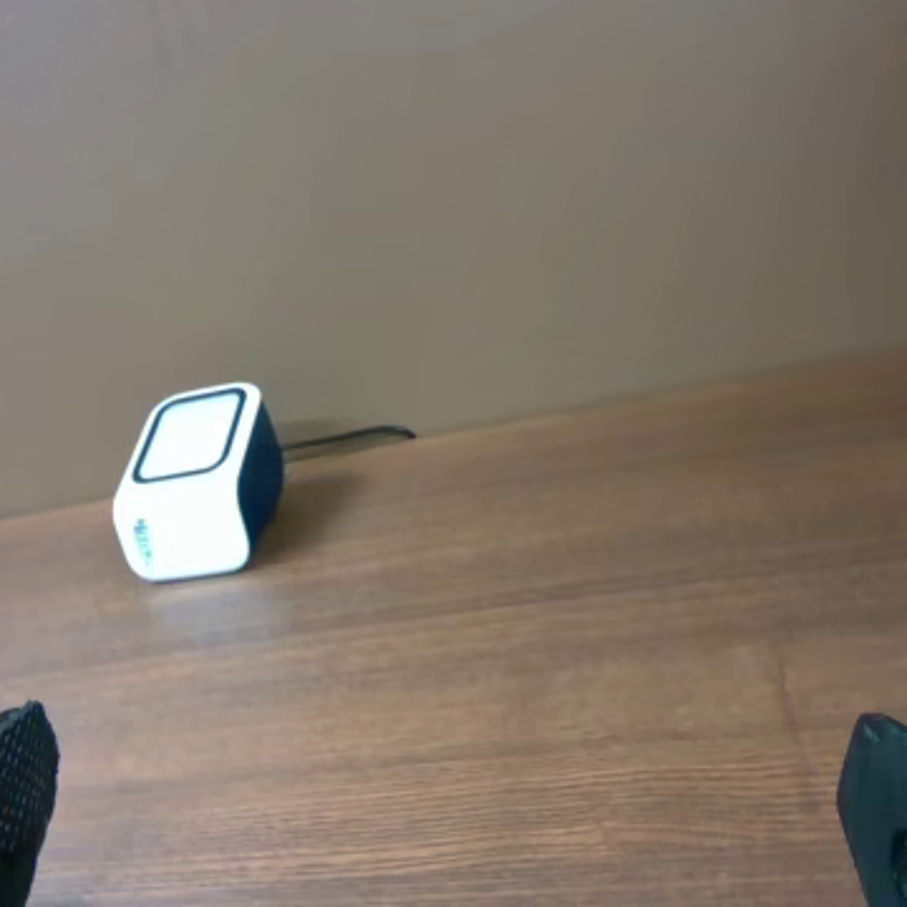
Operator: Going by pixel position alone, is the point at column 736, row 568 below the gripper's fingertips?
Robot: No.
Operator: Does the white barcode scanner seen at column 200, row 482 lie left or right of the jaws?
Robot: It's left for the white barcode scanner seen at column 200, row 482.
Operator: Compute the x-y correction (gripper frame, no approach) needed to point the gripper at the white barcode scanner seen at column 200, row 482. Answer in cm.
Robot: The alignment correction needed for the white barcode scanner seen at column 200, row 482 in the gripper frame is 15.9cm left and 16.0cm down.
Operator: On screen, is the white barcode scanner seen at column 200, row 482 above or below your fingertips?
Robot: In the frame, the white barcode scanner seen at column 200, row 482 is above the fingertips.
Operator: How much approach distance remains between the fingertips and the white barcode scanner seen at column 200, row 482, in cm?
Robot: 38.6cm from the fingertips.
